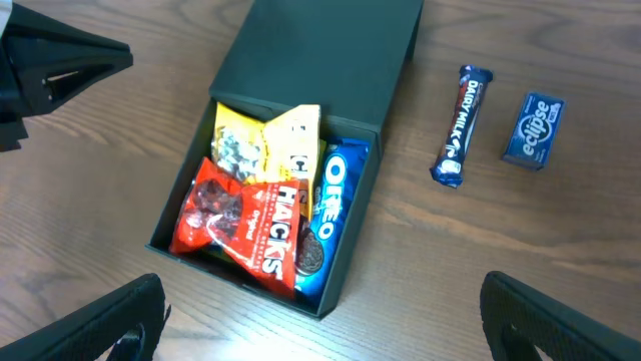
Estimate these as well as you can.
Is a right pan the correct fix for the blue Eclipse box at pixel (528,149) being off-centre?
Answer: Yes.
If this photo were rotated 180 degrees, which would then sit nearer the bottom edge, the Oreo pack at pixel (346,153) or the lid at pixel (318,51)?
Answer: The lid.
